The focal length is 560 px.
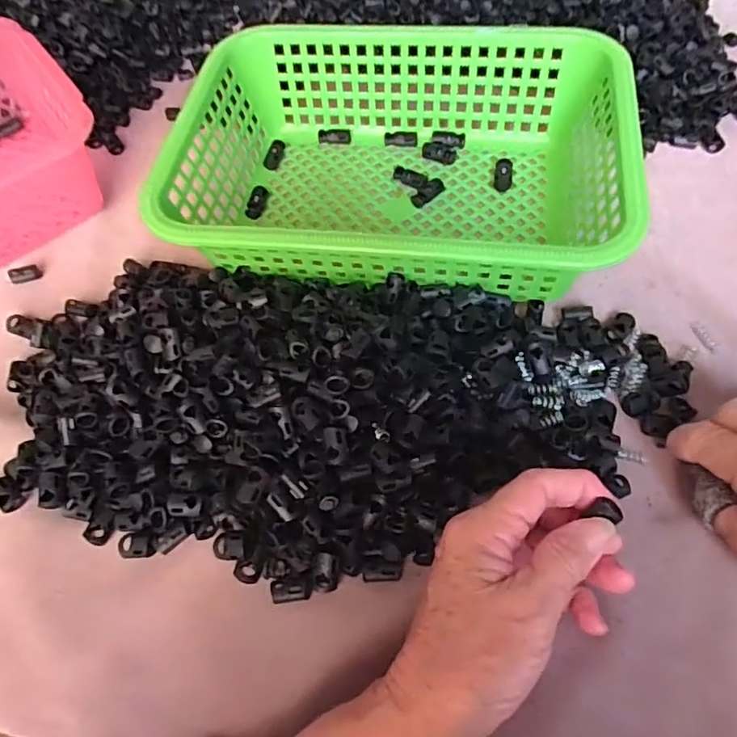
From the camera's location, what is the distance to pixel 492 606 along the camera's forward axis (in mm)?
221

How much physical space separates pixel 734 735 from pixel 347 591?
183mm

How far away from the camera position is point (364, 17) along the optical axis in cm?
52.4

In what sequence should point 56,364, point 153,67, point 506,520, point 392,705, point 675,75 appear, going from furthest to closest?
point 153,67, point 675,75, point 56,364, point 506,520, point 392,705

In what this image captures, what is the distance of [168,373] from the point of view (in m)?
0.334

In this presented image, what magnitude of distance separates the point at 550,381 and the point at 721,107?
298 mm

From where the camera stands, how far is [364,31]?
0.420 m

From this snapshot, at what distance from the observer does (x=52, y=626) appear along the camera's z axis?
289 mm

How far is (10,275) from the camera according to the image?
405 millimetres

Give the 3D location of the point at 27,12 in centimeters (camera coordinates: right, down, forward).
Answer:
(-35.5, -37.0, 58.2)

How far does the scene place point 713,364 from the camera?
343 millimetres

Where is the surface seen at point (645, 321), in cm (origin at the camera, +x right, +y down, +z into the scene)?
(17.9, -3.1, 36.3)

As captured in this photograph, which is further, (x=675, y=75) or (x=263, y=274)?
(x=675, y=75)

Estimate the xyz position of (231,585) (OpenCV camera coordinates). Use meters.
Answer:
(-0.071, 0.113, 0.292)

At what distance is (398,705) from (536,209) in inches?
13.31

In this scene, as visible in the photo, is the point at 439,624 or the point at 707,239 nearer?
the point at 439,624

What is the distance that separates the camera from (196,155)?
38.7 cm

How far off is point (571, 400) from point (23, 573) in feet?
1.053

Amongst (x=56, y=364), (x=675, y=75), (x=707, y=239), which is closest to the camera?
(x=56, y=364)

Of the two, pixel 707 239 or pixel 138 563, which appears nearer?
pixel 138 563

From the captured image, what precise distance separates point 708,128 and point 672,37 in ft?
0.286

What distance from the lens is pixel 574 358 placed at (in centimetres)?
34.1

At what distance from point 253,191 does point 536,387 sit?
0.267 metres
